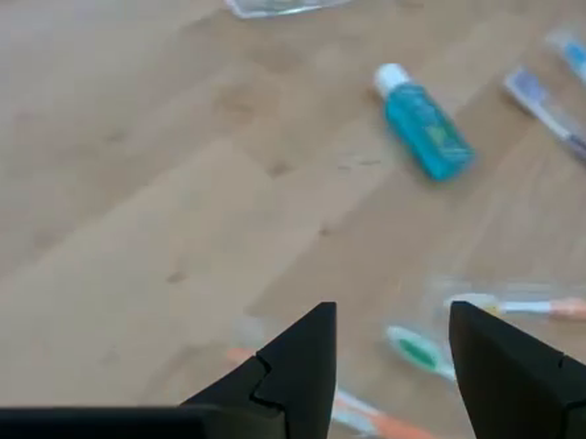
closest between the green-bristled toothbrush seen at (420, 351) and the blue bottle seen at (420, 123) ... The green-bristled toothbrush.
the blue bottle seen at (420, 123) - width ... 3.3 centimetres.
